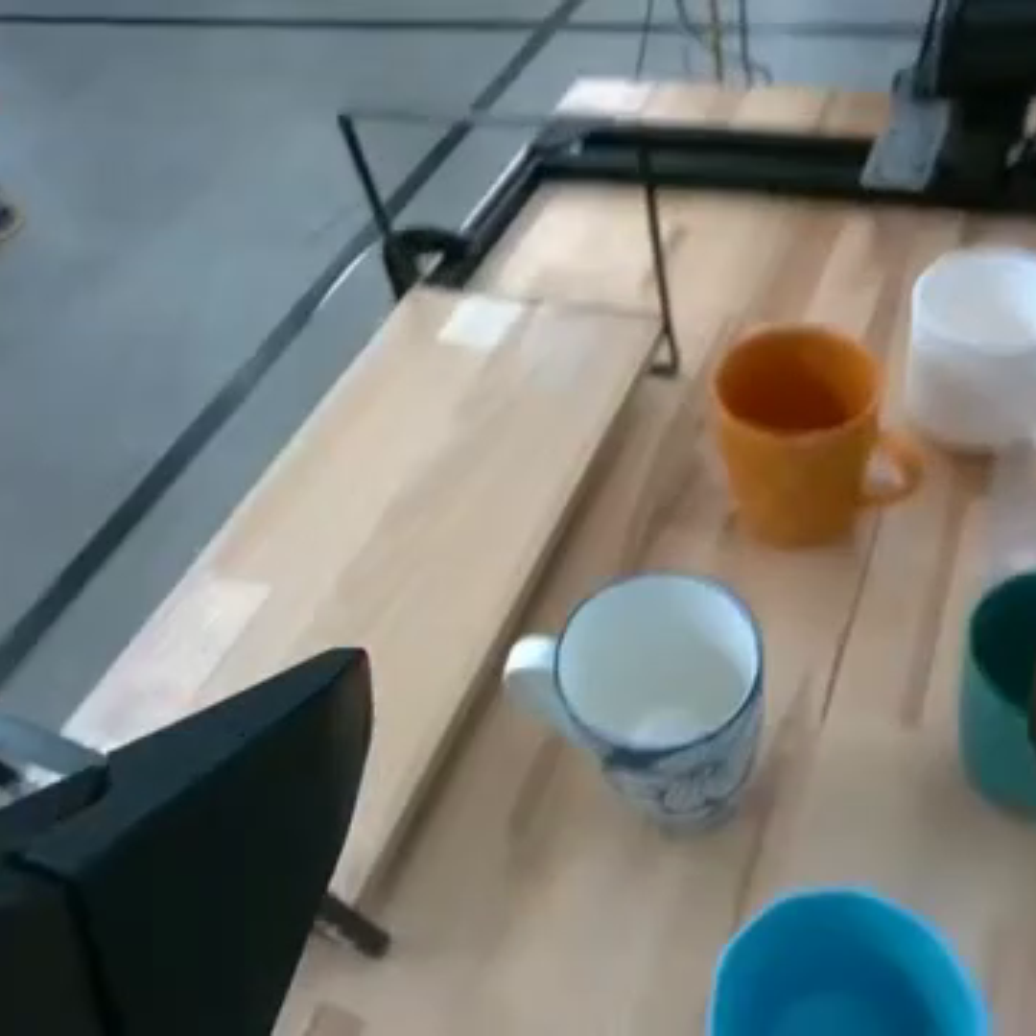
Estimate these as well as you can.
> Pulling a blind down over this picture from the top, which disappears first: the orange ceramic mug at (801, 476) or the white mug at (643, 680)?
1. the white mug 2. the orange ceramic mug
2. the orange ceramic mug
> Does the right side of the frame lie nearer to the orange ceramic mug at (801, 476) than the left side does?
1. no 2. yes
2. yes
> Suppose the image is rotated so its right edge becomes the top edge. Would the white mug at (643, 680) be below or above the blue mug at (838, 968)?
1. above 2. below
2. below
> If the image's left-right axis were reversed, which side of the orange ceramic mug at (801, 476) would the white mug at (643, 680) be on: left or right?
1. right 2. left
1. right
